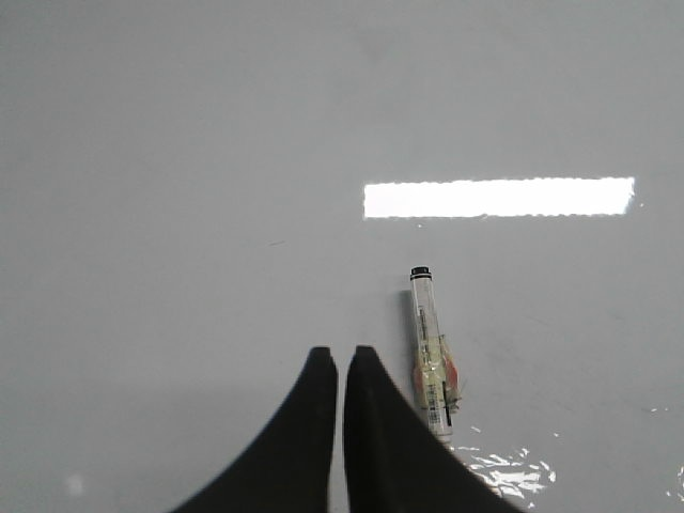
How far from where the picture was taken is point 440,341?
36.5 centimetres

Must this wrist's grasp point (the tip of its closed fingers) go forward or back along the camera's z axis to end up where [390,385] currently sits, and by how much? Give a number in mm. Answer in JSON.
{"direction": "back", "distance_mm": 23}

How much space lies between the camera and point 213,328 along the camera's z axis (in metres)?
0.384

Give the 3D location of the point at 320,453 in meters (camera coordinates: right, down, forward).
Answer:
(-0.003, 0.031, 0.074)

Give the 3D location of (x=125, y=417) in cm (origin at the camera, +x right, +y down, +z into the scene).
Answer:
(-14.7, 12.4, 36.1)

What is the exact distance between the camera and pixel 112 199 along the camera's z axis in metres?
0.419

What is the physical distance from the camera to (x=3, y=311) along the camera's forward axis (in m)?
0.385

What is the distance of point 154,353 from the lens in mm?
377

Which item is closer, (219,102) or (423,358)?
(423,358)

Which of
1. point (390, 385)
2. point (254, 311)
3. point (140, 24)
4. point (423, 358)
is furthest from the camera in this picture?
point (140, 24)

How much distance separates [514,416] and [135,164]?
0.347 metres

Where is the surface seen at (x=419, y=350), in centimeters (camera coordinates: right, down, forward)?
(5.3, 7.9, 36.2)

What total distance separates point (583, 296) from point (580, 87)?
19.2cm

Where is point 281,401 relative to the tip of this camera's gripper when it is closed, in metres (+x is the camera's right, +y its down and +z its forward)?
(-0.042, 0.082, 0.251)

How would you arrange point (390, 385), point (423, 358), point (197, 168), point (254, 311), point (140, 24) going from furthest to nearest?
point (140, 24), point (197, 168), point (254, 311), point (423, 358), point (390, 385)

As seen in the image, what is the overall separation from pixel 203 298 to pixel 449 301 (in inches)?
7.20

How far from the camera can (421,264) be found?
0.404m

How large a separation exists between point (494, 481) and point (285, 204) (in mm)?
247

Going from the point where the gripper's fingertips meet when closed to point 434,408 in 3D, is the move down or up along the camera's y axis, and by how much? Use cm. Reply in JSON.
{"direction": "down", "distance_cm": 8.0}

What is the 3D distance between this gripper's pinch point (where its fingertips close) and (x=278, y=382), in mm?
268

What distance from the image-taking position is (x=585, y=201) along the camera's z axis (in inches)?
16.77

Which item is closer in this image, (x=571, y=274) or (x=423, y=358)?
(x=423, y=358)

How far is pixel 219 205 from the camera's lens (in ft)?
1.376

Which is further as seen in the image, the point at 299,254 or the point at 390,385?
the point at 299,254

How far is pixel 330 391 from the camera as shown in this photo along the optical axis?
0.308 ft

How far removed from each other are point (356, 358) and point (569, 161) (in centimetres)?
38.7

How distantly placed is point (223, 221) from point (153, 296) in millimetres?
76
